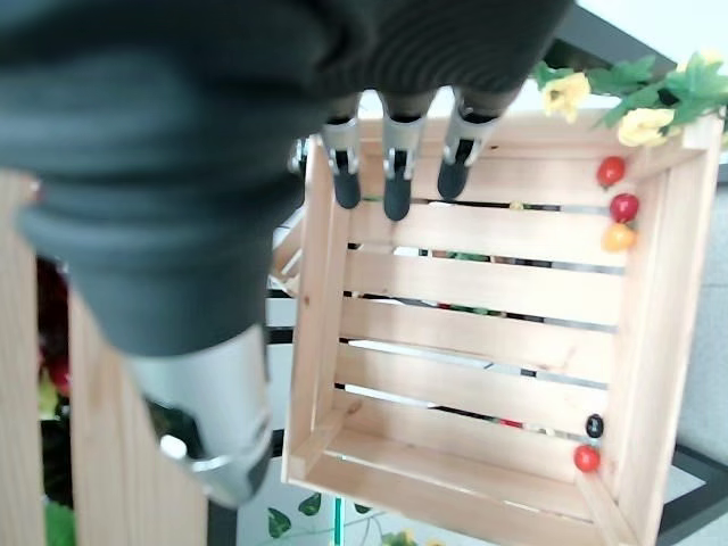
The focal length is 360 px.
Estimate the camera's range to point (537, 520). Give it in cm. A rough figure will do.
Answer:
38 cm.
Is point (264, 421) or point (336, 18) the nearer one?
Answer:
Point (336, 18).
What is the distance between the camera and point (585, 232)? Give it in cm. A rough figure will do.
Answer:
43 cm.
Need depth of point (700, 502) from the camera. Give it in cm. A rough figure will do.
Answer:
46 cm.
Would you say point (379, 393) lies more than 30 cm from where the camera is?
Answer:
Yes.
